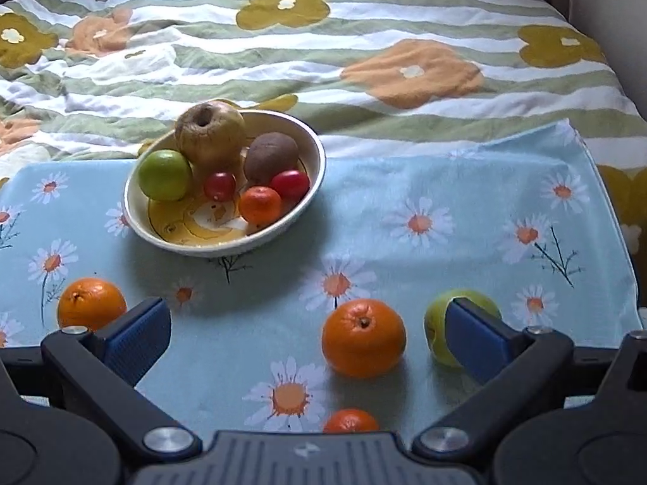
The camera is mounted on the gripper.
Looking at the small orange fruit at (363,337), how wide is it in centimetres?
Roughly 5.6 cm.
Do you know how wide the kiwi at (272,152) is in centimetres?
Roughly 5.9 cm.
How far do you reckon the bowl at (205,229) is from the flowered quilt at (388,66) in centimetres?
Roughly 66.1 cm.
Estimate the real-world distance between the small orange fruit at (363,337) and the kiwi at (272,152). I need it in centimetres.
Roughly 21.2 cm.
